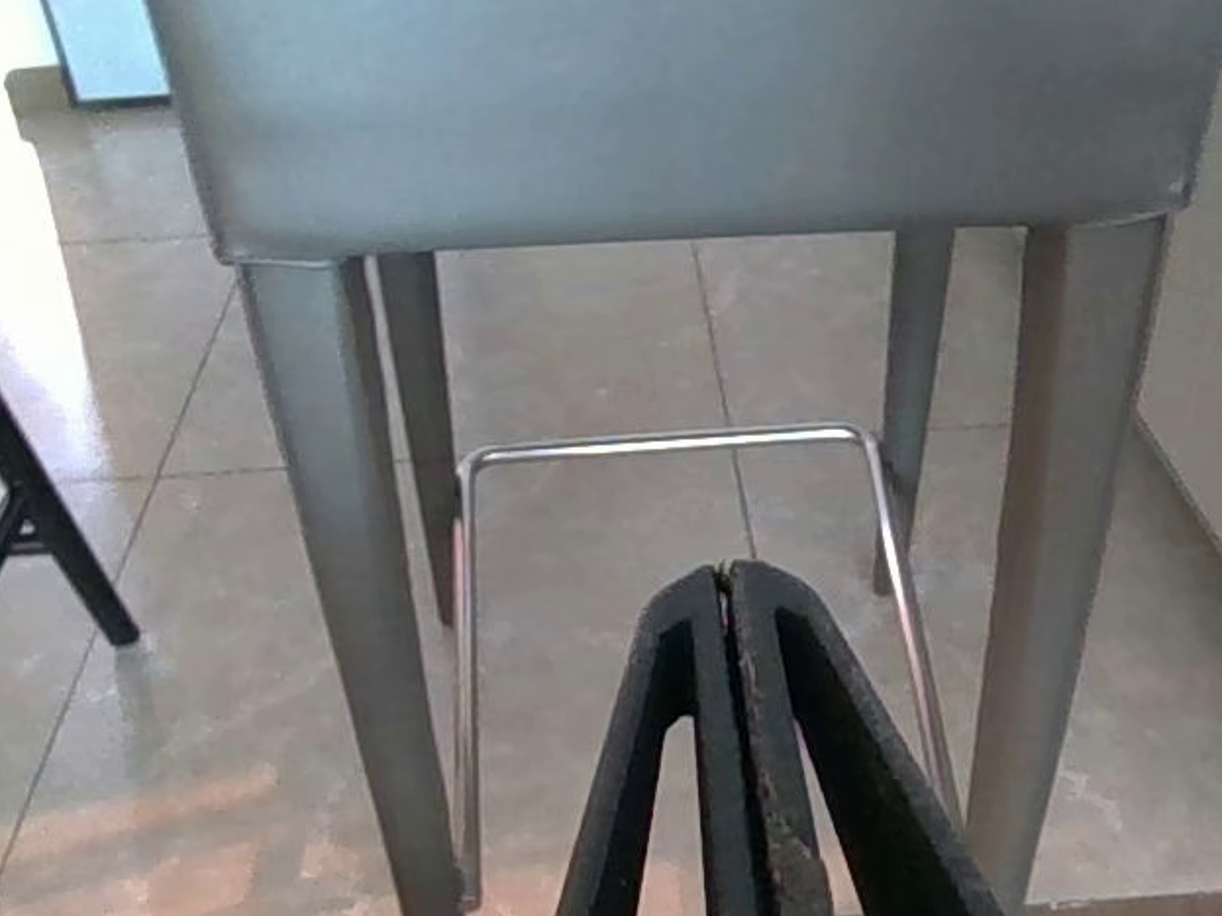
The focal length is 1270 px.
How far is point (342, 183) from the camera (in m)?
0.47
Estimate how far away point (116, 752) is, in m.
1.03
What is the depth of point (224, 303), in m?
1.62
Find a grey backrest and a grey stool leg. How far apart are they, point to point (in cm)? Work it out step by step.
Grey backrest: at (458, 91), depth: about 44.9 cm
Grey stool leg: at (310, 310), depth: about 51.1 cm
Gap across the image: about 9.2 cm
Depth gap = 51.1 - 44.9 = 6.2 cm
Distance = sqrt(gap across the image^2 + depth gap^2) = sqrt(9.2^2 + 6.2^2) = 11.1 cm
